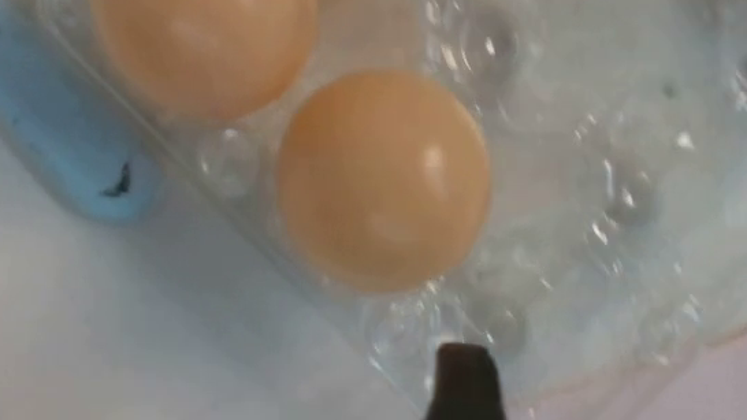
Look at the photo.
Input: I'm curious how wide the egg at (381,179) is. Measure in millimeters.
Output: 45
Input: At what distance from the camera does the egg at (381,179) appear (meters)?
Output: 0.161
